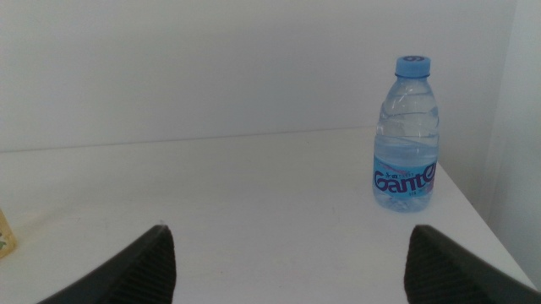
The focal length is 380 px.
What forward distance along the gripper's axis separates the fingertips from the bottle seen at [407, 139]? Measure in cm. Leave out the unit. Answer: 26.2
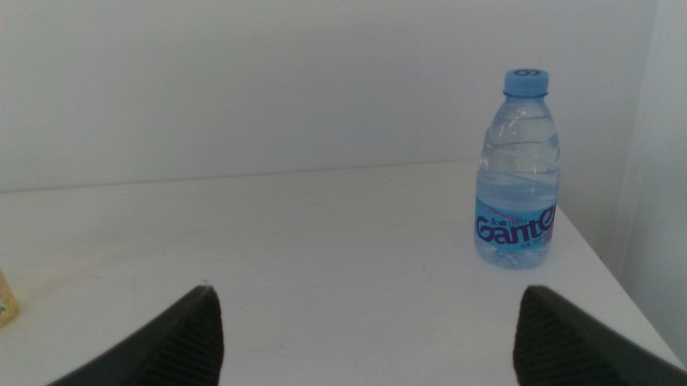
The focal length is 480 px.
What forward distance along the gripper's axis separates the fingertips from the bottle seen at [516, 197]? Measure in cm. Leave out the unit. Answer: 25.7
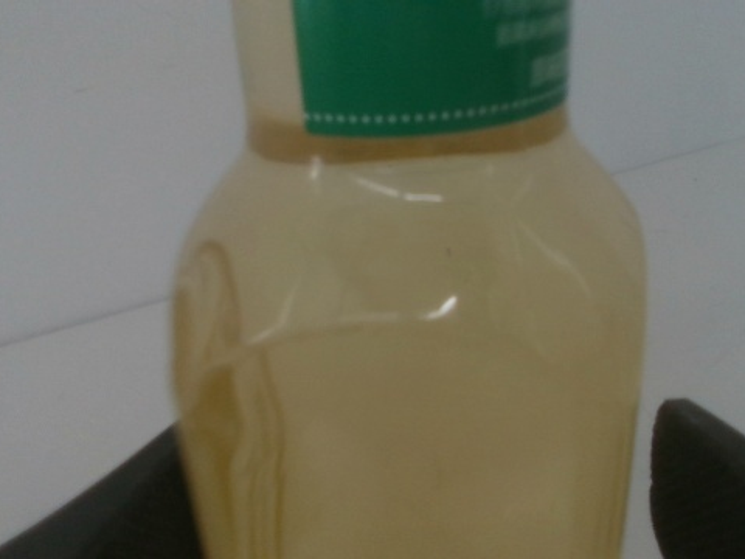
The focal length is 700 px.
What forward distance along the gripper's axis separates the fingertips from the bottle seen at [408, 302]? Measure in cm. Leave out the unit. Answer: 18.3
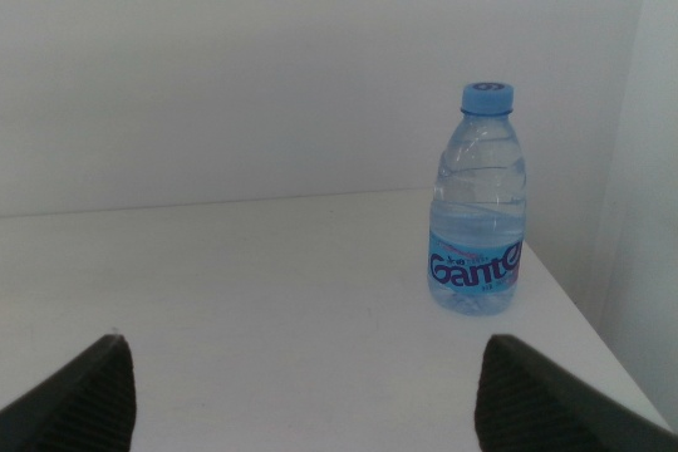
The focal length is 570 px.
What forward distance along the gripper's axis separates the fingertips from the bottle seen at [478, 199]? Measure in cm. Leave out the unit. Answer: 26.3
